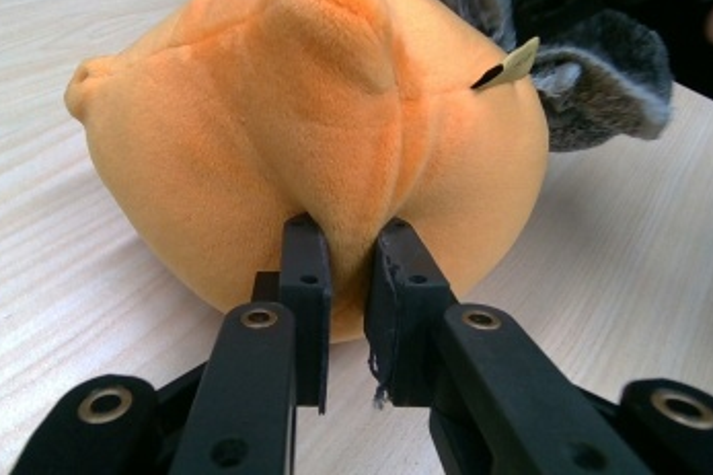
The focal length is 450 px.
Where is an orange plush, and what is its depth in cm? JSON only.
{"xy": [288, 105], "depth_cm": 8.5}
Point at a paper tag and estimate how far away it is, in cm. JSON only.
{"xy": [516, 66], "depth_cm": 9.6}
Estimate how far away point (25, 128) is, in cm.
20.2
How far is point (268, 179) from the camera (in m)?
0.095
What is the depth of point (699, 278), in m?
0.210
